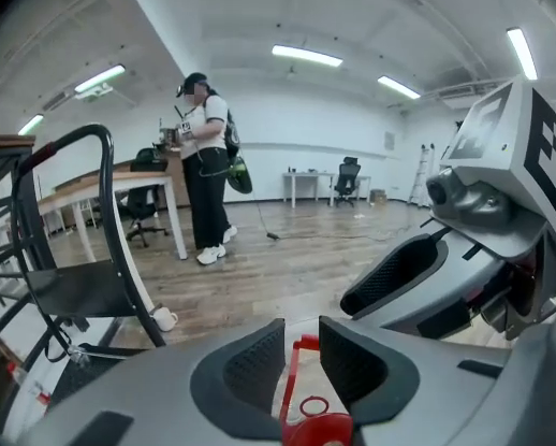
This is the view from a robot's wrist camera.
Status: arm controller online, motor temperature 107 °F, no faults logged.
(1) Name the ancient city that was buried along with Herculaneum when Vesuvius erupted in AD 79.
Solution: Pompeii
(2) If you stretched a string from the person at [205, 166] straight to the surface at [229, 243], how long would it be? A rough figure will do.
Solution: 0.8 m
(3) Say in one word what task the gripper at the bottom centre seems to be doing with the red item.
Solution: Grasping
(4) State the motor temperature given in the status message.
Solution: 107 °F
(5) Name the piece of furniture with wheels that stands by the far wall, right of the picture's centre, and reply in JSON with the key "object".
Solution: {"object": "office chair"}
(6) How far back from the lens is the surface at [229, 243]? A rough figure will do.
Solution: 1.7 m
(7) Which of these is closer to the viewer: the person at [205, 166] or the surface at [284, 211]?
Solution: the person at [205, 166]
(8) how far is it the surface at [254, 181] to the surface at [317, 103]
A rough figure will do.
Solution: 2.5 m
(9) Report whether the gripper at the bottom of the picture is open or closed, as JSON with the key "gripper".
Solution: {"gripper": "open"}
